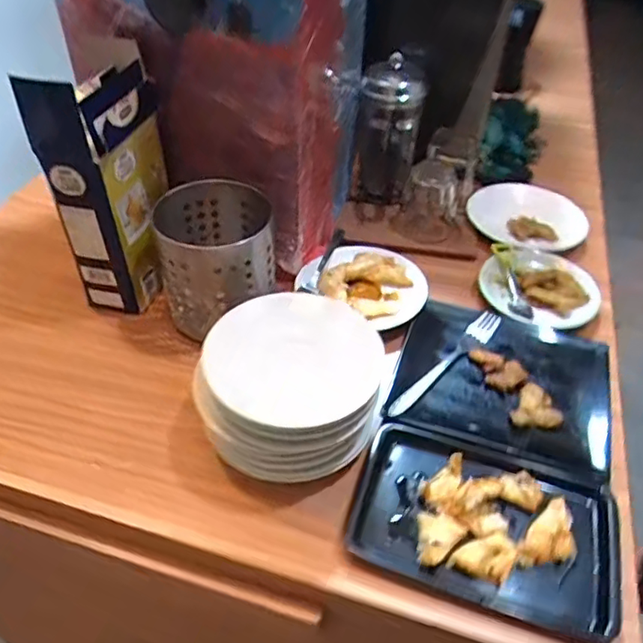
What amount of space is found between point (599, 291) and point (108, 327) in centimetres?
56.9

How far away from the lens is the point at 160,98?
599 mm

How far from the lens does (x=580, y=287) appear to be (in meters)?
0.688

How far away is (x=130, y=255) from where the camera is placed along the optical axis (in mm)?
600

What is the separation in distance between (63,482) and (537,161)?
80.5 centimetres

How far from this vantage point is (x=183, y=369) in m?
0.594

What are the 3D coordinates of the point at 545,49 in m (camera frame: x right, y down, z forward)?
(0.413, -0.503, 1.068)

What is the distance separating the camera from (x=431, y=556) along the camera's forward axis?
0.442m

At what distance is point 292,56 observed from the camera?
537 millimetres

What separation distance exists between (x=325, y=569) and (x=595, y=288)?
462 millimetres

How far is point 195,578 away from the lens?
1.561 feet

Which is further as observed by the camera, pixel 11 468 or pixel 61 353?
pixel 61 353

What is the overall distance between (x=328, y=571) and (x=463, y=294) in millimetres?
389

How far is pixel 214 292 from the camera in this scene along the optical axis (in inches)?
22.33

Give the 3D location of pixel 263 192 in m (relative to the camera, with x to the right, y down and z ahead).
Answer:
(-0.063, -0.140, 0.630)

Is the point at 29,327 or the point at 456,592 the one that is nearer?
the point at 456,592

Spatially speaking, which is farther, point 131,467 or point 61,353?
point 61,353

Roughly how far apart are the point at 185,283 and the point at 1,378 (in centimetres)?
21.2

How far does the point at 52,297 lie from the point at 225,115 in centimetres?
28.7

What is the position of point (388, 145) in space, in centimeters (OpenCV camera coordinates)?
(9.0, -23.5, 77.4)

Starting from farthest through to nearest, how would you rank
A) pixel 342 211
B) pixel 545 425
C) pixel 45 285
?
pixel 342 211, pixel 45 285, pixel 545 425

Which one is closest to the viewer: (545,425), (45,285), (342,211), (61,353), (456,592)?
(456,592)

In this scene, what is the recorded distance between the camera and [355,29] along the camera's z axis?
2.277ft
